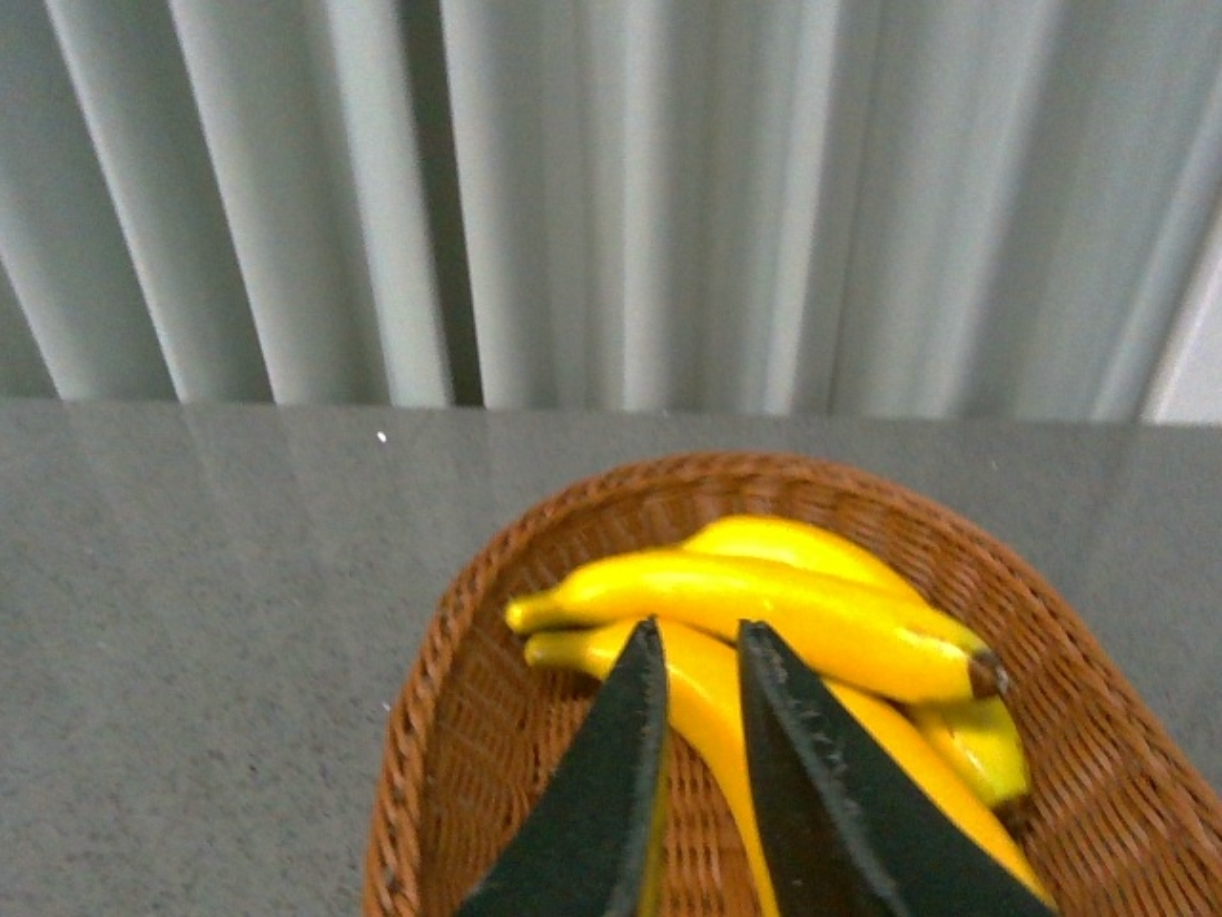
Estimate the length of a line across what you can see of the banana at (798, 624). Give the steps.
Real size: about 17.8 cm
Endpoints: (561, 582), (997, 660)
Apparent size = sqrt((997 - 561)^2 + (660 - 582)^2) = 443 px
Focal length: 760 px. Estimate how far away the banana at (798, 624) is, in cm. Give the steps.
Distance from the camera = focal length * real size / apparent size = 760 * 17.8 / 443 = 30.5 cm
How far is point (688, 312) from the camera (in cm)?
59.3
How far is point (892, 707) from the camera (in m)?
0.296
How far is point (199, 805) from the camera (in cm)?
30.2
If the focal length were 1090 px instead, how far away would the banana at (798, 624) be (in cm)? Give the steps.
Distance from the camera = focal length * real size / apparent size = 1090 * 17.8 / 443 = 43.8 cm
